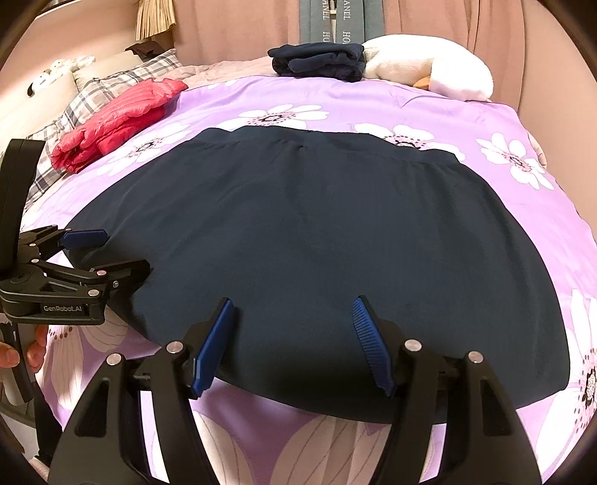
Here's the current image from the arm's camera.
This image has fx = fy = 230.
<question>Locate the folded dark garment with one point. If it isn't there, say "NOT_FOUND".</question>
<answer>(318, 60)</answer>
